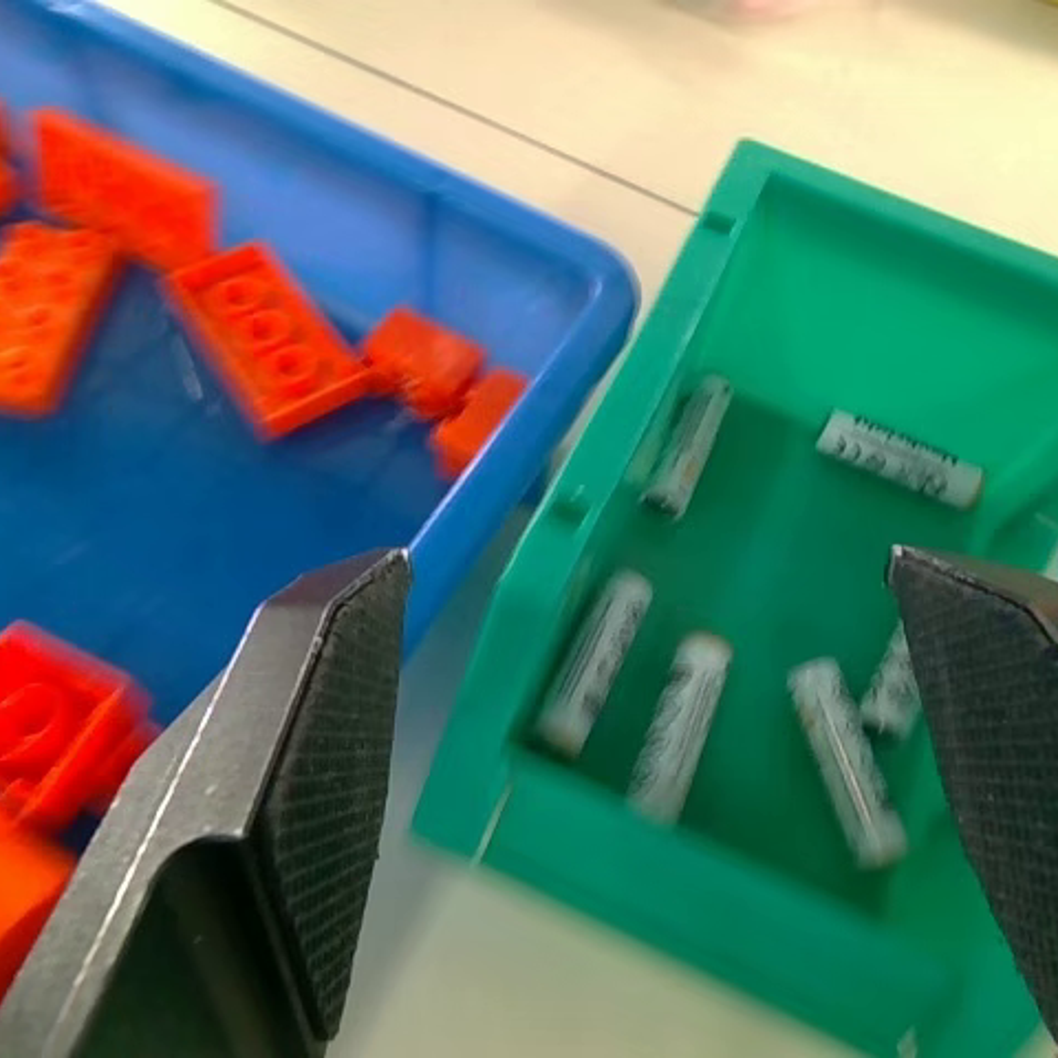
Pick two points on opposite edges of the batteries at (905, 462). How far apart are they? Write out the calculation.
Physical size ≈ 4.8 cm
Endpoints: (824, 428), (978, 492)
Size in pixels = √((978 − 824)² + (492 − 428)²) = 167 px
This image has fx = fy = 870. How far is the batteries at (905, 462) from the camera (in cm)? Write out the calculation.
Depth = focal length × physical size / size in pixels = 870 × 4.8 / 167 = 25.0 cm
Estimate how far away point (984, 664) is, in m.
0.08
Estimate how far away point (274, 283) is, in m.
0.26
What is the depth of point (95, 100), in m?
0.26
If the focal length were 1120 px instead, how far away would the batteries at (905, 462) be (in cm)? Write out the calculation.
Depth = focal length × physical size / size in pixels = 1120 × 4.8 / 167 = 32.2 cm
